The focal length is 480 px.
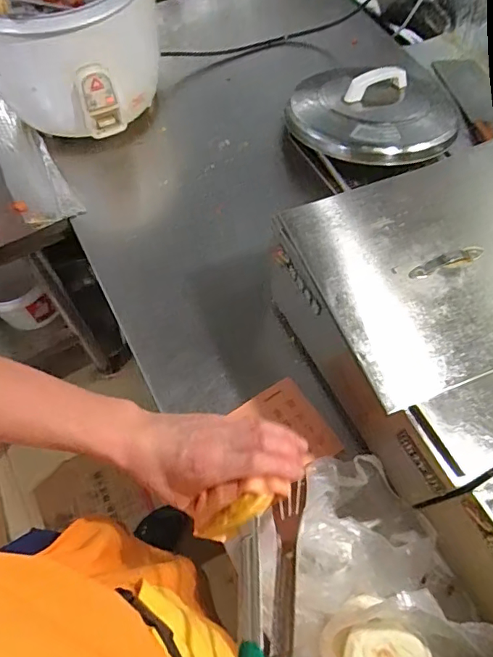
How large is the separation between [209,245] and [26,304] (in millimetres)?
544

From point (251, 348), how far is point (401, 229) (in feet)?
0.95

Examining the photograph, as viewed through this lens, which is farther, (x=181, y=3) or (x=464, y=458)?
(x=181, y=3)

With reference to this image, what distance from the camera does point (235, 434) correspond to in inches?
17.14

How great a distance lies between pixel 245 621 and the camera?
1.158 feet

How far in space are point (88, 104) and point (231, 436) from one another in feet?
2.07

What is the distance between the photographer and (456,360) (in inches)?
19.21

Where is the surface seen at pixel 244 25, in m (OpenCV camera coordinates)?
(-0.004, -0.742, 1.174)

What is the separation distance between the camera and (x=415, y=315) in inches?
20.12

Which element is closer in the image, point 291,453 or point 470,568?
point 291,453

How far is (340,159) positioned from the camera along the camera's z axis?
31.51 inches

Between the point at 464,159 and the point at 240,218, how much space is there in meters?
0.36

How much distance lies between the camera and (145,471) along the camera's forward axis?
0.43 m

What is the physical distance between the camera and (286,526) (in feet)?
1.42

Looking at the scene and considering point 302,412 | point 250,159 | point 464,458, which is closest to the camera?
point 464,458

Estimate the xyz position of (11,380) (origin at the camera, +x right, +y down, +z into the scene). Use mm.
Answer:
(-197, 43, 401)

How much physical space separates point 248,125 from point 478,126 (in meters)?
0.44

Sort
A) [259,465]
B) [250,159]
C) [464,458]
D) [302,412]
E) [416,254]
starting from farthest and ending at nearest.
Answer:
[250,159] > [302,412] > [416,254] > [464,458] > [259,465]

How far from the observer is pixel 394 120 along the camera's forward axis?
78.8cm

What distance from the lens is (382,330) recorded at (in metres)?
0.51

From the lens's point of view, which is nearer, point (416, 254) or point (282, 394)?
point (416, 254)

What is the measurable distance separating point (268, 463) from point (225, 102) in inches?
29.72

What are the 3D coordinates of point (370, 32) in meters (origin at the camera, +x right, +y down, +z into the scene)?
(0.240, -0.575, 0.930)
